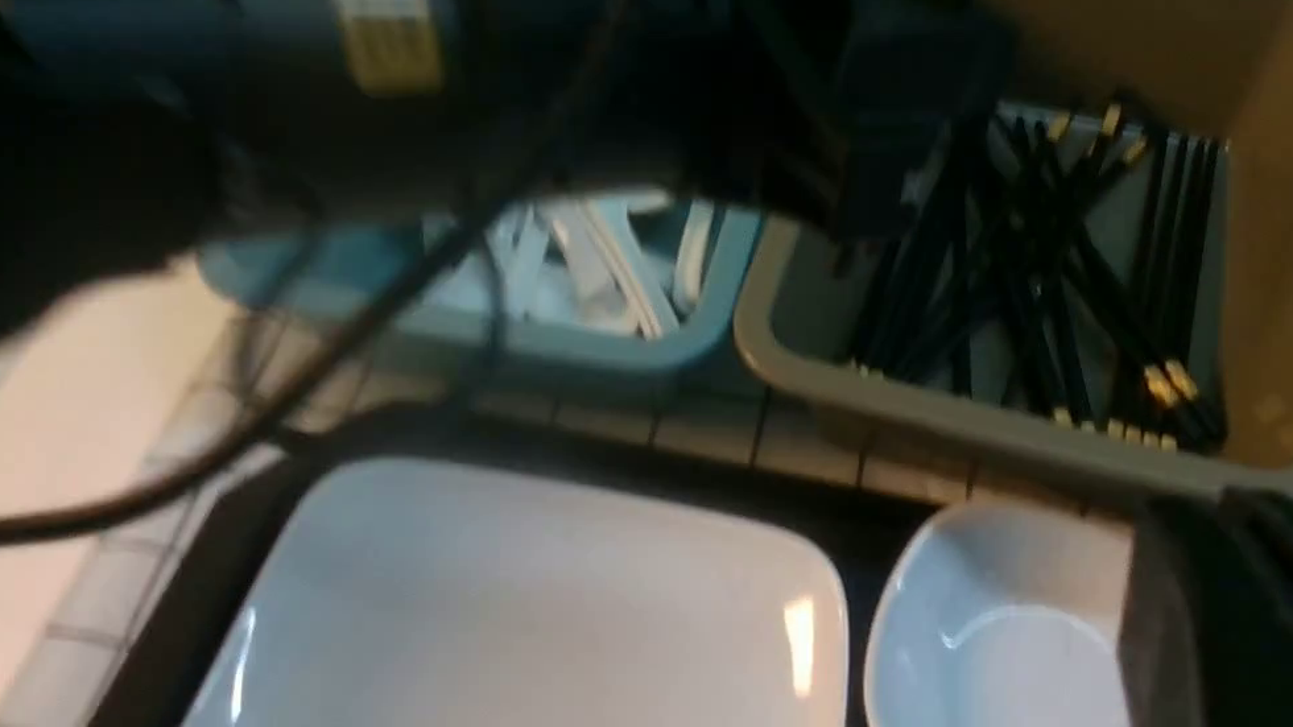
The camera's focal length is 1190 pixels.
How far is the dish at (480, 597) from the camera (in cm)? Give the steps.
Actual size ~ 23.4 cm
Opposite edges: (251, 592), (842, 592)
Apparent size = 842 - 251 = 591 px
Distance from the camera = focal length * actual size / apparent size = 1190 * 23.4 / 591 = 47.1 cm
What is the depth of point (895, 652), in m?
0.45
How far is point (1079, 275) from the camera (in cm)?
56.8
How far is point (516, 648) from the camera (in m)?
0.47
